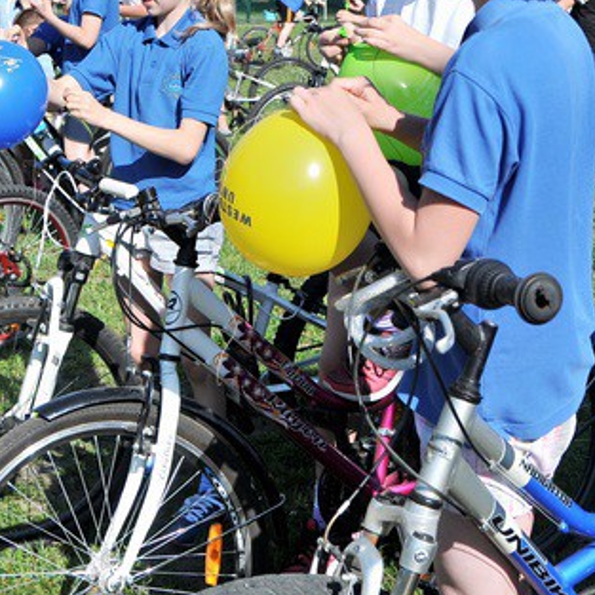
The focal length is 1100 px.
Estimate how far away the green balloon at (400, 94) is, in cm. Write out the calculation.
Edge pixels: (414, 63), (390, 162)
Physical size ≈ 24.6 cm
Size in pixels = √((414 - 390)² + (162 - 63)²) = 102 px
Depth = focal length × physical size / size in pixels = 1100 × 24.6 / 102 = 265.3 cm
